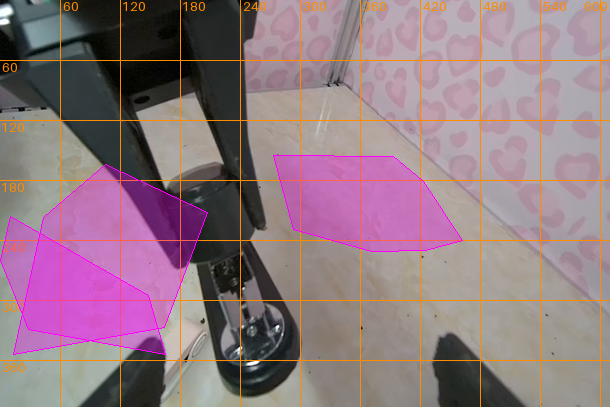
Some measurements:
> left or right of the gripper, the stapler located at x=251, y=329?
Left
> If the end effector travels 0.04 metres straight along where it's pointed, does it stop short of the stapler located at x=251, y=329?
No
